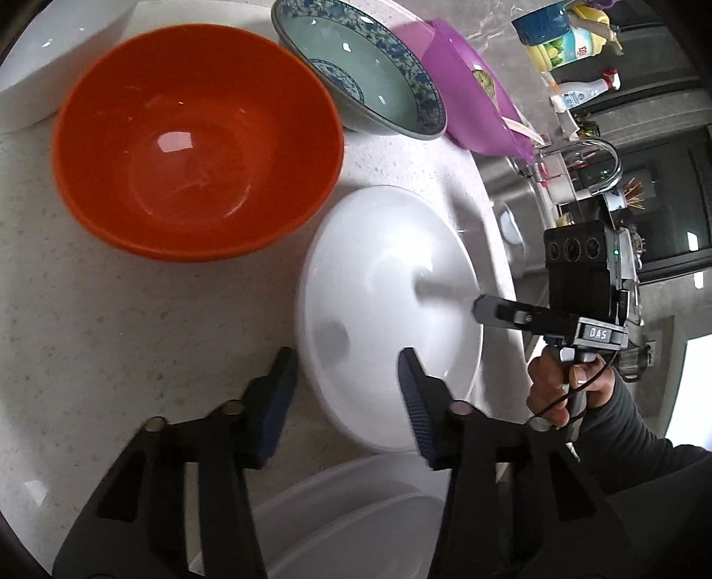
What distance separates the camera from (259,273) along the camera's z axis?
0.304 feet

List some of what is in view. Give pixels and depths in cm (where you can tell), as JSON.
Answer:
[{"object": "steel sink", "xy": [511, 209], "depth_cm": 76.3}, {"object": "orange bowl", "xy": [195, 138], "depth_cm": 8.6}, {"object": "green-blue patterned bowl", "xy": [360, 67], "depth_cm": 15.6}, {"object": "purple bowl", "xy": [471, 116], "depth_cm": 20.8}, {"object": "shallow white plate", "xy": [382, 307]}, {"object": "white bowl", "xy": [53, 58]}]

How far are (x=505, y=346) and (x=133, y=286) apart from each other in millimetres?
264

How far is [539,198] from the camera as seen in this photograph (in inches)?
26.70

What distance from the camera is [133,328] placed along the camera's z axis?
63 mm

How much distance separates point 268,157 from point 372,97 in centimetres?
10.6

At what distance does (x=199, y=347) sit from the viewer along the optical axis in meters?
0.076

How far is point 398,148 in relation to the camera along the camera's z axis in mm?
160

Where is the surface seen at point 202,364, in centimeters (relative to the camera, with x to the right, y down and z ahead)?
(-4.6, 2.4, 7.5)

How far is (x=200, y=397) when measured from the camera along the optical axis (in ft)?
0.238

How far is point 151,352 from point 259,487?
2.37 inches

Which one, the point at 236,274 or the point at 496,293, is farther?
the point at 496,293

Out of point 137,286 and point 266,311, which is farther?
point 266,311

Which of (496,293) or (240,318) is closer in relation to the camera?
(240,318)

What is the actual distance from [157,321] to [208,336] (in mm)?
17

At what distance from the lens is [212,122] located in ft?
0.295

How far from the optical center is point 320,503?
0.287 ft

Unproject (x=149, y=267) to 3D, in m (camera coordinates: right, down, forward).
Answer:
(-0.062, -0.006, 0.069)
